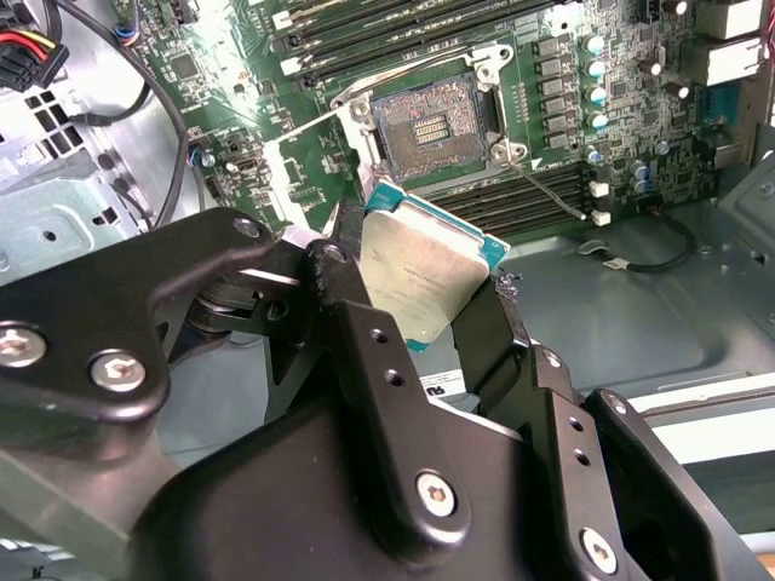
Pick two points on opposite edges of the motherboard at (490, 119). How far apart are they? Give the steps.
Physical size ≈ 30.8 cm
Opposite edges: (185, 119), (735, 119)
Size in pixels = 735 - 185 = 550 px
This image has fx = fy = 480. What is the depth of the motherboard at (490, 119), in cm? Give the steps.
Depth = focal length * physical size / size in pixels = 480 * 30.8 / 550 = 26.9 cm
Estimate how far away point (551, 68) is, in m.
0.256
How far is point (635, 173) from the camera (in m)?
0.285
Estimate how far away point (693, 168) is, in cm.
28.8
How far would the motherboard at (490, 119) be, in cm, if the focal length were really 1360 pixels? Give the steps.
Depth = focal length * physical size / size in pixels = 1360 * 30.8 / 550 = 76.2 cm
